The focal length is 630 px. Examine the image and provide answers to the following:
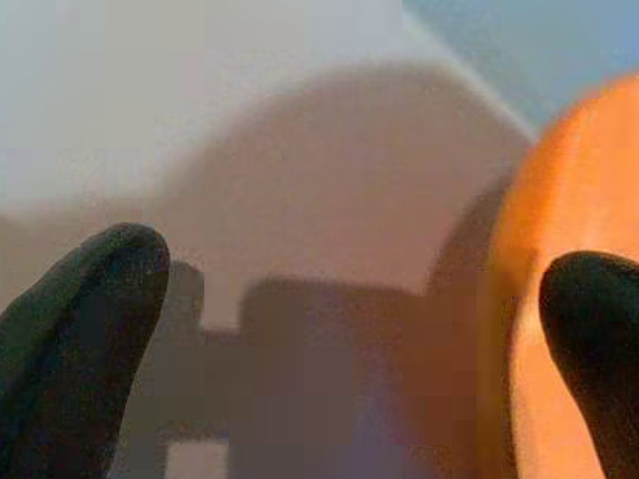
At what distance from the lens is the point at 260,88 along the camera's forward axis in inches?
5.61

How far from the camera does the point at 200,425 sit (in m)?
0.11

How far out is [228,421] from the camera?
10.8 centimetres

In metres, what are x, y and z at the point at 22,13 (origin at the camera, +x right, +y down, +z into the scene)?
(-0.059, -0.045, 0.121)

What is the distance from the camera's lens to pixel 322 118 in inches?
5.82

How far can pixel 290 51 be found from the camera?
0.15 metres

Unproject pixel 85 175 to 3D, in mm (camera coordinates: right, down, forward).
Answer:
(-43, -12, 115)

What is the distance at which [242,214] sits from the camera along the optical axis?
0.13 metres

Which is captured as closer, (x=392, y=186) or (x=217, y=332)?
(x=217, y=332)

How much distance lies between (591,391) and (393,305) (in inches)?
1.95

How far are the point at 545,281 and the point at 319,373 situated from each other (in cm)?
4.5

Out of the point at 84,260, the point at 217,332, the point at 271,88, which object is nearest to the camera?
the point at 84,260

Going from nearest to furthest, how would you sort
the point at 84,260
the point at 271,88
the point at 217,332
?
the point at 84,260
the point at 217,332
the point at 271,88

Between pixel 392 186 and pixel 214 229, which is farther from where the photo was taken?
pixel 392 186

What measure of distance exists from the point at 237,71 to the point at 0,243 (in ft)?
0.21

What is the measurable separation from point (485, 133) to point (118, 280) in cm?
12.0

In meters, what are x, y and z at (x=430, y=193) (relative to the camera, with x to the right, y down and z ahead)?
(0.027, -0.011, 0.153)

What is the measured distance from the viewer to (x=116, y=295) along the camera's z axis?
0.275 feet

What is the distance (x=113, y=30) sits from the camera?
0.13 meters

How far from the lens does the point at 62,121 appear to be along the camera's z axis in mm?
117

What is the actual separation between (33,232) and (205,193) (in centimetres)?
3.3

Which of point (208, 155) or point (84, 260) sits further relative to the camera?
point (208, 155)
